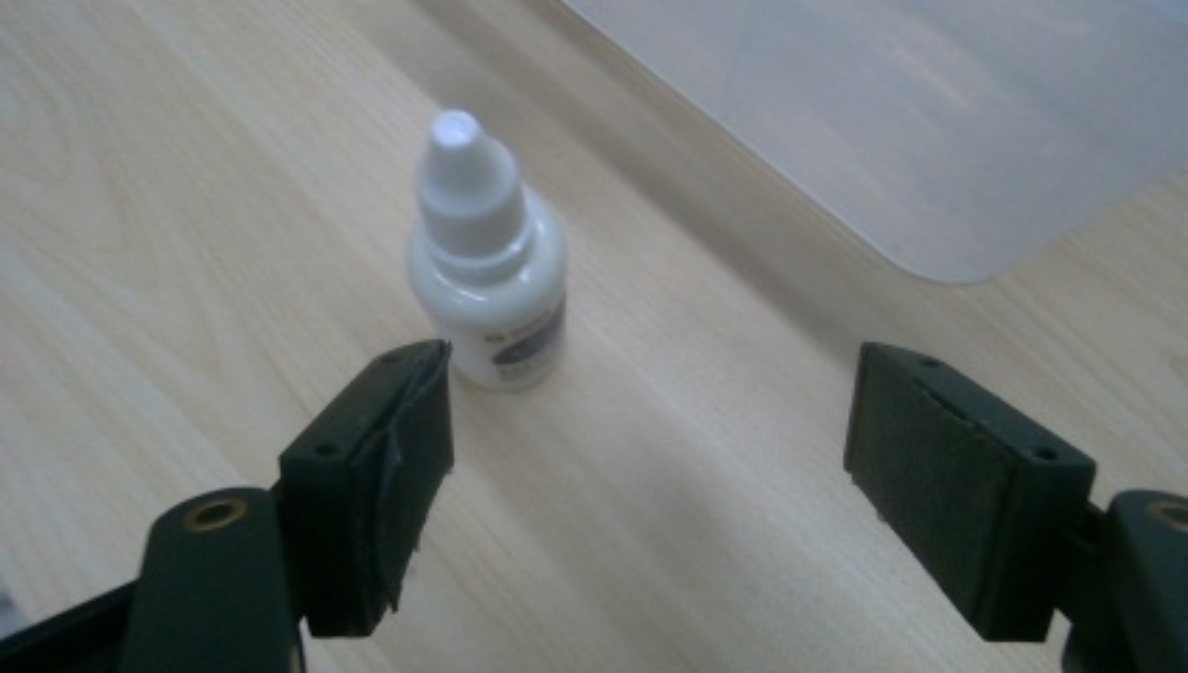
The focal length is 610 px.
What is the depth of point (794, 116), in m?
0.190
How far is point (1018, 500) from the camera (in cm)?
6.5
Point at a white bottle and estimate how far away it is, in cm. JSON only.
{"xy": [488, 239], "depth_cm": 9.7}
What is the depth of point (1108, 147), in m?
0.177
